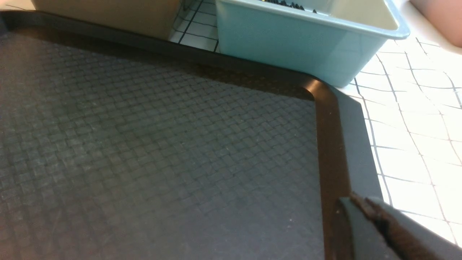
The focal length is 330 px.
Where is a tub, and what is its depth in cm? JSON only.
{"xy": [323, 43], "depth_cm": 32.5}
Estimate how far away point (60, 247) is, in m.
0.188
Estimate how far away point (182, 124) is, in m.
0.279
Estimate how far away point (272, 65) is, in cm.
35.3
